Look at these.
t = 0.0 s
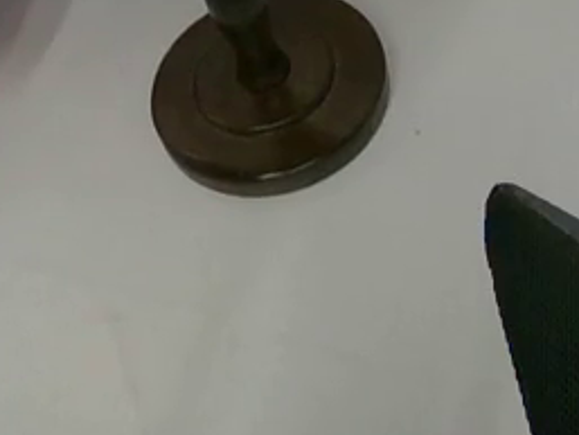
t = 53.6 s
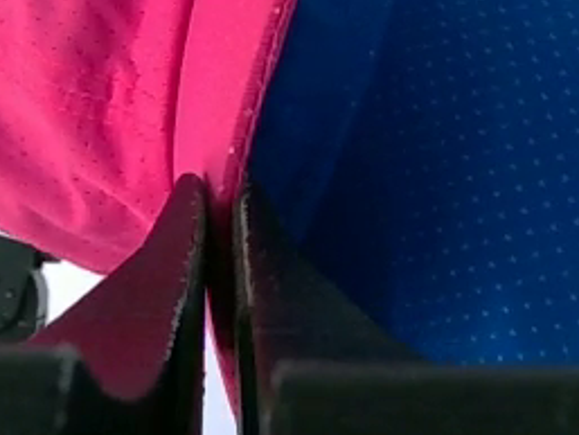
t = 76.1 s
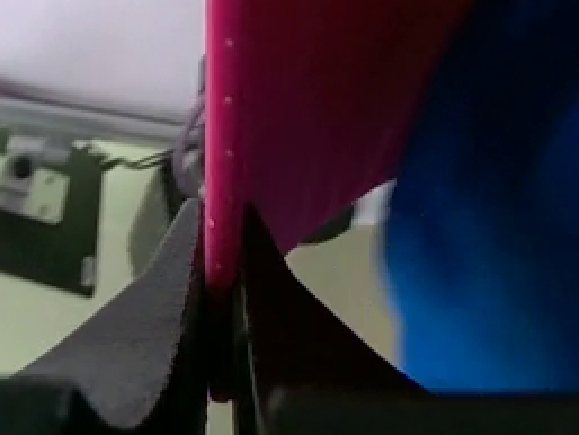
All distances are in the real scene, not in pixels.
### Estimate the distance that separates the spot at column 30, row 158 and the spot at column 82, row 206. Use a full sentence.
Between the spot at column 30, row 158 and the spot at column 82, row 206, the distance is 76 mm.

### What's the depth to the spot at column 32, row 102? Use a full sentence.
The camera depth at the spot at column 32, row 102 is 877 mm.

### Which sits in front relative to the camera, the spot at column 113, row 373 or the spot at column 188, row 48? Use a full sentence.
Between the spot at column 188, row 48 and the spot at column 113, row 373, the nearer to the camera turns out to be the spot at column 113, row 373.

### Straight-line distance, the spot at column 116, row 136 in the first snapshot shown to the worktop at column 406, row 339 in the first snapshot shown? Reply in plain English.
Straight-line distance, the spot at column 116, row 136 in the first snapshot shown to the worktop at column 406, row 339 in the first snapshot shown: 243 mm.

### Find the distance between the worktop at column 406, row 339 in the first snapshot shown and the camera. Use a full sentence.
The distance from the camera to the worktop at column 406, row 339 in the first snapshot shown is 479 mm.

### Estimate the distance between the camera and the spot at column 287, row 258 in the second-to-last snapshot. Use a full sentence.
The spot at column 287, row 258 in the second-to-last snapshot sits 111 mm from the camera.

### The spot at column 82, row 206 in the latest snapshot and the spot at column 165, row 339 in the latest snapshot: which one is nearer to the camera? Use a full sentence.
Checking the spot at column 82, row 206 in the latest snapshot against the spot at column 165, row 339 in the latest snapshot, the one with less depth is the spot at column 165, row 339 in the latest snapshot.

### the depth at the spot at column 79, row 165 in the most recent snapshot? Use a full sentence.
From the look of it, the spot at column 79, row 165 in the most recent snapshot is 992 mm from the camera.

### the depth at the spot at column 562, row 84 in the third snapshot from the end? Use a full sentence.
The camera's distance to the spot at column 562, row 84 in the third snapshot from the end comes out to 533 mm.

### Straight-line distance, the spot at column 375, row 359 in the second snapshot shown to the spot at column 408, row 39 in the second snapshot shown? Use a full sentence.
The vector from the spot at column 375, row 359 in the second snapshot shown to the spot at column 408, row 39 in the second snapshot shown has a length of 106 mm.

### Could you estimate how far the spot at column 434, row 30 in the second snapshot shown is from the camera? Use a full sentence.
Along the camera's viewing axis, the spot at column 434, row 30 in the second snapshot shown is 175 mm out.

